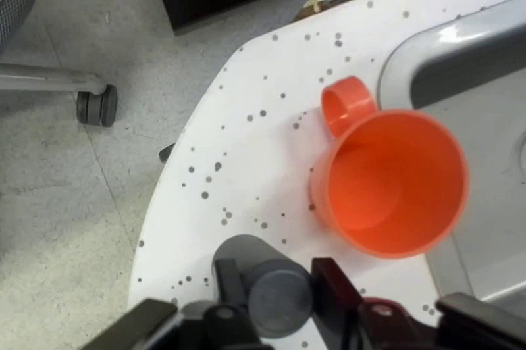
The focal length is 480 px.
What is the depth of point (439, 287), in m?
0.227
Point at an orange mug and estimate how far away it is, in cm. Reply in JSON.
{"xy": [393, 184], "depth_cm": 21.8}
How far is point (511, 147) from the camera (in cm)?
29.3
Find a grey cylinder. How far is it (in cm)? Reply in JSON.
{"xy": [280, 299], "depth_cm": 15.5}
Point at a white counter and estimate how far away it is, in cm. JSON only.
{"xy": [248, 144], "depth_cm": 22.0}
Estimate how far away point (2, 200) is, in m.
0.759
